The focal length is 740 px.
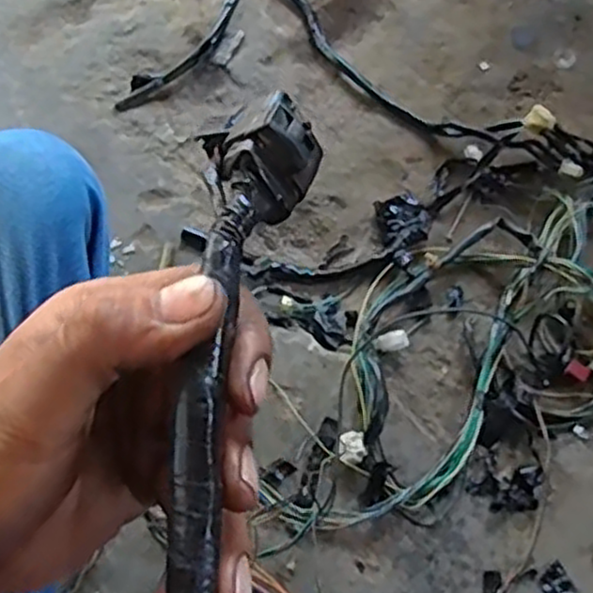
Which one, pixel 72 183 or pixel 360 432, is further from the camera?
pixel 360 432

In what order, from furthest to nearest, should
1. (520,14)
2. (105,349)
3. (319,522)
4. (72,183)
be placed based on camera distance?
(520,14) > (319,522) > (72,183) > (105,349)

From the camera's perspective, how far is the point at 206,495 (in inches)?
7.36

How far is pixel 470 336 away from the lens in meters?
0.77

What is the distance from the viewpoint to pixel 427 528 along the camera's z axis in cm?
70.2

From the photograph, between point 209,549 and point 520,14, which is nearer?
point 209,549

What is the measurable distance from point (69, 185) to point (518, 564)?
1.759ft

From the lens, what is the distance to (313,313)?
78.5 cm

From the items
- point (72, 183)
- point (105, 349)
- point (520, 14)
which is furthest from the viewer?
point (520, 14)

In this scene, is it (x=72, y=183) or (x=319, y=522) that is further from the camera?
(x=319, y=522)

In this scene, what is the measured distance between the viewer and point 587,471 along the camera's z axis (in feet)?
2.39

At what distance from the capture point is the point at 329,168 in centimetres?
82.3

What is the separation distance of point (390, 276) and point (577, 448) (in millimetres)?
247

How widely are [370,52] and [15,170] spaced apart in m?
0.60

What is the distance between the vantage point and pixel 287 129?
22.0cm

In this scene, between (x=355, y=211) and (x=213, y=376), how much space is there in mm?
636

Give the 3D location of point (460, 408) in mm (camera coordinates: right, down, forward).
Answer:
(162, 110, 743)

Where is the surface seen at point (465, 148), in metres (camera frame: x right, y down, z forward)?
(0.191, -0.169, 0.838)

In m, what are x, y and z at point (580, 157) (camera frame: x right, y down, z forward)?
(0.310, -0.154, 0.816)

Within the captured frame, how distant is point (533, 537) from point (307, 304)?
31.1 cm

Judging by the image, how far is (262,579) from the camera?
68.6cm

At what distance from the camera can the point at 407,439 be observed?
727 millimetres

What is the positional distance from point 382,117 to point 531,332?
0.966 feet
